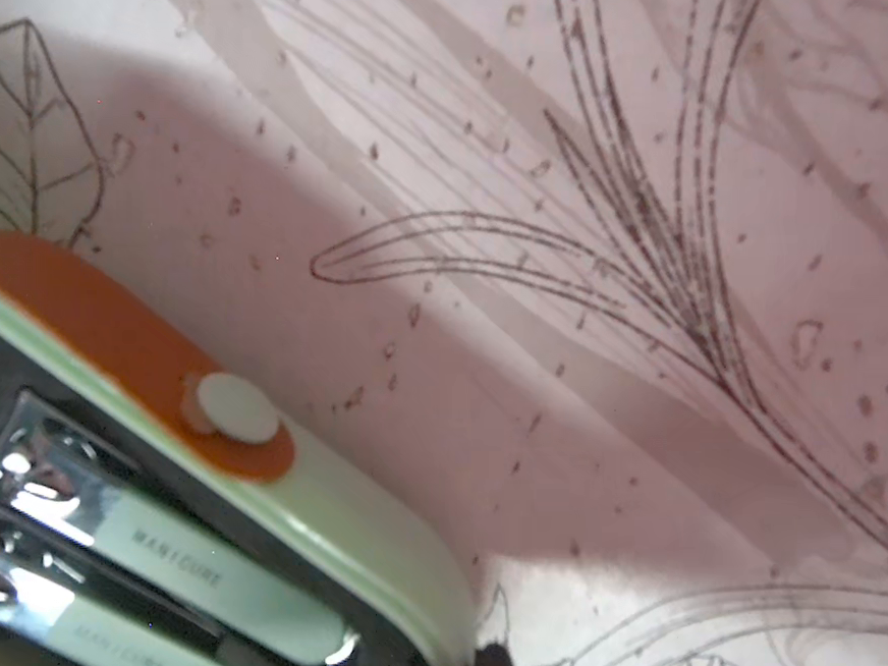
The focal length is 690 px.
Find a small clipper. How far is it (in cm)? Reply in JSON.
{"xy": [60, 476], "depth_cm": 9.2}
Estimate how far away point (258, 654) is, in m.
0.098
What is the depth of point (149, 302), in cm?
11.3
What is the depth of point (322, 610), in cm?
9.5
